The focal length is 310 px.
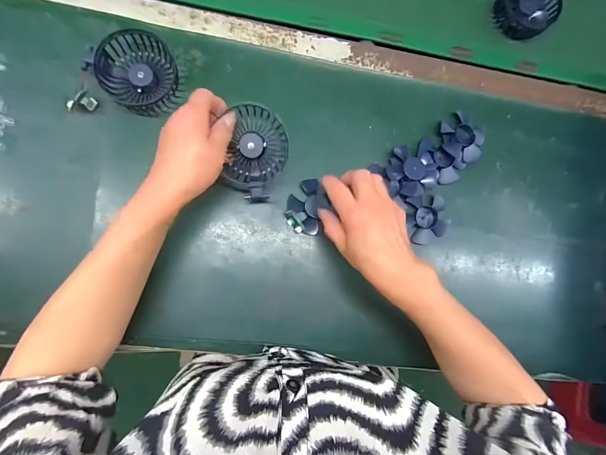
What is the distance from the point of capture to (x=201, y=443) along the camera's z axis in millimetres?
221

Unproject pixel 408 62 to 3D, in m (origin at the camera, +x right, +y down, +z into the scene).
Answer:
(0.149, -0.230, 0.450)

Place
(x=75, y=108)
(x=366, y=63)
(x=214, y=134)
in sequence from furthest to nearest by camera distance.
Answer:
(x=366, y=63), (x=75, y=108), (x=214, y=134)

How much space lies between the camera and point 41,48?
380mm

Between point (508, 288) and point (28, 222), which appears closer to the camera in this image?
point (28, 222)

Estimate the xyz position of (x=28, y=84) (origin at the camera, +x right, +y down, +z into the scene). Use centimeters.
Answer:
(-32.3, -16.6, 37.6)

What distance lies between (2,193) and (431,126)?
0.544 metres

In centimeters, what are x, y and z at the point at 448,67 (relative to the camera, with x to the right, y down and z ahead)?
(20.5, -22.4, 45.1)

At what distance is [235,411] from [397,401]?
0.468ft

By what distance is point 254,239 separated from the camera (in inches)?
15.79

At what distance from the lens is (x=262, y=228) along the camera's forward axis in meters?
0.404

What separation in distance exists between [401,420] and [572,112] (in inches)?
20.01

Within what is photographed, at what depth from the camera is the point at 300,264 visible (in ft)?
1.344

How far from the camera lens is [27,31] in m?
0.381

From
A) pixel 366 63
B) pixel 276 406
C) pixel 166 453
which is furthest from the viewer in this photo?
pixel 366 63

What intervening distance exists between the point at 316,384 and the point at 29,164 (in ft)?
1.358

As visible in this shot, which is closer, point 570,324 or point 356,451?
point 356,451

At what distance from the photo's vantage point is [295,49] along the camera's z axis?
1.420ft

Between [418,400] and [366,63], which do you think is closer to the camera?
[418,400]

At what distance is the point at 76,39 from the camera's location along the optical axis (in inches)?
15.13

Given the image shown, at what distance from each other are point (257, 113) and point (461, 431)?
1.223ft

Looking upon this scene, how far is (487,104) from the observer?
1.482 feet

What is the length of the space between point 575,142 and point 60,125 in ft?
2.313
